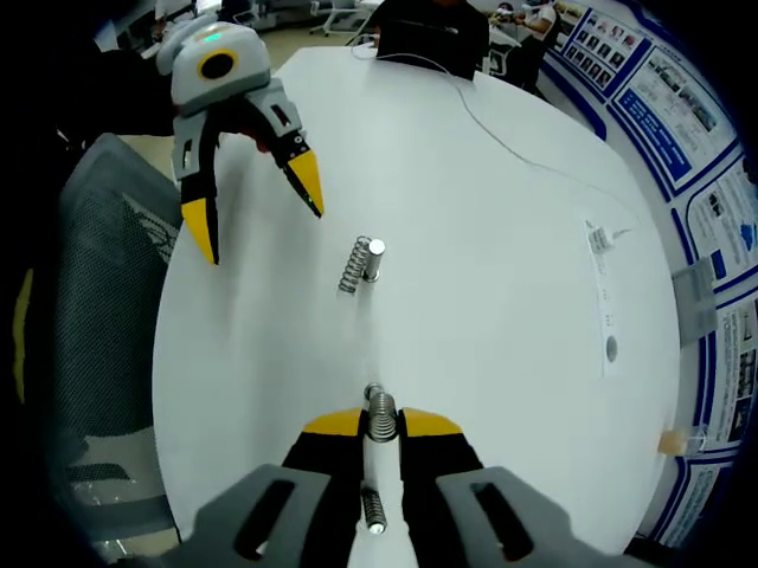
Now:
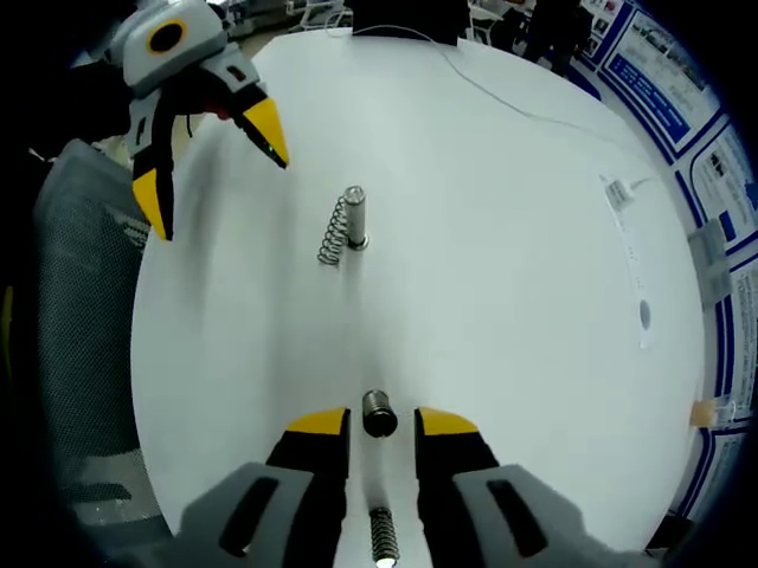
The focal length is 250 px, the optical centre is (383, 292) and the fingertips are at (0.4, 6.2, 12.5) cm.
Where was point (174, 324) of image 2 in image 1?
[201, 332]
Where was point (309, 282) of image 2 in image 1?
[328, 306]
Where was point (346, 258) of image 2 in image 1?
[360, 287]
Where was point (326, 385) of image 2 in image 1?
[334, 390]
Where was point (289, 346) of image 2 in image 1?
[309, 356]
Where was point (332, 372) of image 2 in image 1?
[342, 379]
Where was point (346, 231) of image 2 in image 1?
[363, 266]
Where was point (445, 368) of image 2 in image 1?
[432, 380]
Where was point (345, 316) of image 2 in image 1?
[357, 335]
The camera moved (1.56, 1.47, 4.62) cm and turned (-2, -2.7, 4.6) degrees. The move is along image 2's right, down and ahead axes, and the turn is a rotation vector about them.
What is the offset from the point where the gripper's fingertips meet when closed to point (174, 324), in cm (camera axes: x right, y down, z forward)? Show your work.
Match in image 1: (201, 332)
Lens distortion: too large to triangulate
Depth ~ 15.0 cm
Right of the camera ~ -17.0 cm
Down from the camera ~ 2.6 cm
From the fingertips = (right, down, depth) - fingertips = (-17.0, 2.6, 15.0) - (0.4, 6.2, 12.5) = (-17.4, -3.6, 2.5) cm
Between the fingers? no
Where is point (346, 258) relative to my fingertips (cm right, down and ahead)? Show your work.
Match in image 1: (360, 287)
Lens distortion: small
Corrected for the turn = (360, 287) rotated by (2, 2.7, -4.6) degrees = (371, 280)
Disparity in x = 371 - 346 = 25 px
Pixels from centre = 371 - 383 = -12 px
Depth = (focal length * move right - pixels from centre * move ahead) / disparity = (250 * 1.56 - (-12) * 4.62) / 25 = (390 - (-55.44)) / 25 = 445.44 / 25 = 17.8 cm
Right of the camera = (x - centre x) * depth / focal length = (346 - 383) * 17.8 / 250 = -2.6 cm
Down from the camera = (y - centre y) * depth / focal length = (258 - 292) * 17.8 / 250 = -2.4 cm
From the fingertips = (right, down, depth) - fingertips = (-2.6, -2.4, 17.8) - (0.4, 6.2, 12.5) = (-3.0, -8.6, 5.3) cm
Between the fingers? no
